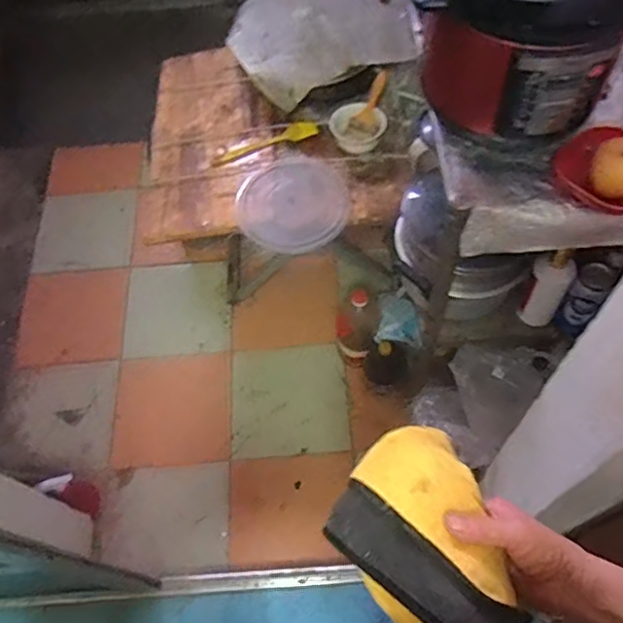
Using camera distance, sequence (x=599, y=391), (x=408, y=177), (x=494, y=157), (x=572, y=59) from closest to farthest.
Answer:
(x=599, y=391), (x=572, y=59), (x=494, y=157), (x=408, y=177)

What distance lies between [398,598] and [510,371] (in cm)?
85.6

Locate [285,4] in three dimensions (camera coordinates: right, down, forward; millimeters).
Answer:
(-60, -701, 1374)

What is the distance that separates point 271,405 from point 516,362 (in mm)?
664

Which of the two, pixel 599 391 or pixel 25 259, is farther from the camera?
pixel 25 259

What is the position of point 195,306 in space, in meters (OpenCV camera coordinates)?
(-0.337, -0.013, 1.736)

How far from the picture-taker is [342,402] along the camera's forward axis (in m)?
1.59

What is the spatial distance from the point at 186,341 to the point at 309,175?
64.9 cm

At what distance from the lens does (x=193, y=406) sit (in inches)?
63.04

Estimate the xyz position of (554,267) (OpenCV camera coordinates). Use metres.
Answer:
(0.447, -0.080, 1.079)

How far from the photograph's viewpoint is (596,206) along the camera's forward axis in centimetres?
83.3

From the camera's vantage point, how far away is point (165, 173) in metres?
1.40

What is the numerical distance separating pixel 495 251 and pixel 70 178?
171.2 cm

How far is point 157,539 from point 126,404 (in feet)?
1.26

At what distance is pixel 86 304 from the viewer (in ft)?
5.91

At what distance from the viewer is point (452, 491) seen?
0.49m

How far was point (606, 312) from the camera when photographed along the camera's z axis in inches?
24.38

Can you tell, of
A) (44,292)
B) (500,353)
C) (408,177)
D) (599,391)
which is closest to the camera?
(599,391)

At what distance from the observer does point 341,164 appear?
4.394 feet

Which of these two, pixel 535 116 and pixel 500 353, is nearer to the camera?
pixel 535 116

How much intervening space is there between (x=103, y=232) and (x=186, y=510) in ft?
3.01

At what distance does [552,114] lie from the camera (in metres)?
0.79
